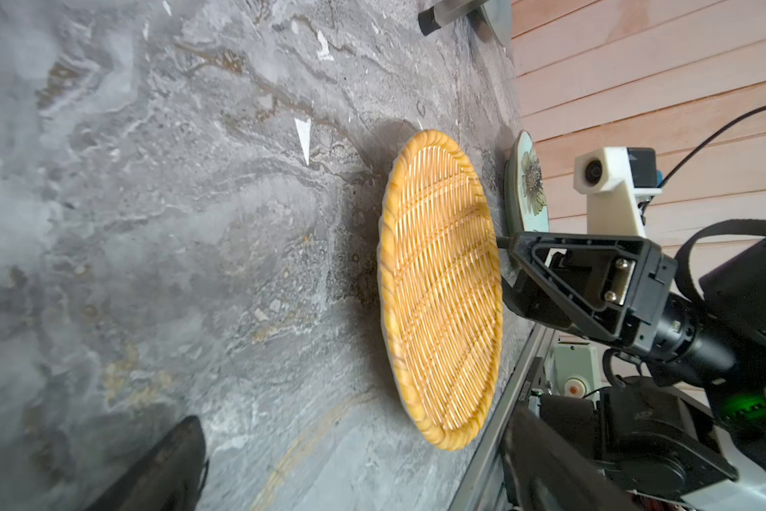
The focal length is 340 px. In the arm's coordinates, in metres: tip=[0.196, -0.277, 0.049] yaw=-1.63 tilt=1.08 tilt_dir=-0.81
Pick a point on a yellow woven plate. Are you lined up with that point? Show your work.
Yellow woven plate: at (438, 269)
Going straight down, the gripper lands at: (262, 411)
Gap right in the image ≈ 0.131 m
Gap up in the image ≈ 0.061 m
Image right, in the arm's axes = (cos(yaw), sin(yaw)) = (cos(-1.63), sin(-1.63)) = (-0.059, -0.998)
Image up, in the arm's axes = (-sin(yaw), cos(yaw)) = (0.998, -0.059)
Move = gap right × image right + gap up × image up = 0.131 × (-0.059, -0.998) + 0.061 × (0.998, -0.059) = (0.053, -0.134) m
Target = tip + move = (0.196, -0.277) + (0.053, -0.134) = (0.249, -0.411) m
Length of the move = √(0.053² + (-0.134)²) = 0.144 m
Lined up (within 0.02 m)? 0.144 ≥ 0.02, so no
